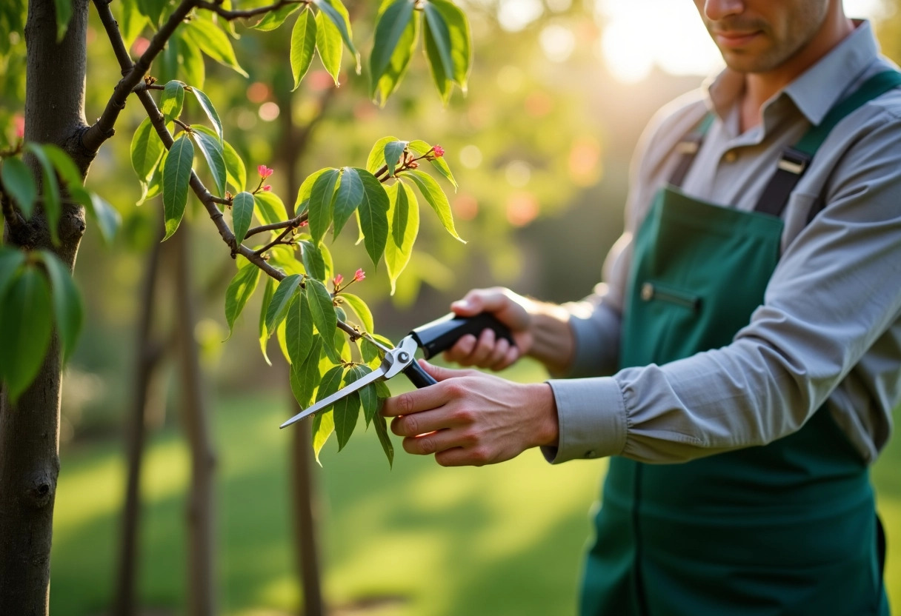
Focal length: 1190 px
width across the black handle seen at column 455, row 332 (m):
0.029
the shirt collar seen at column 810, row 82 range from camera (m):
1.092
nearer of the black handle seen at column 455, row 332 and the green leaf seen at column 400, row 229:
green leaf
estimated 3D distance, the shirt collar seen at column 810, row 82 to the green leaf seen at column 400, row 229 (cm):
45.0
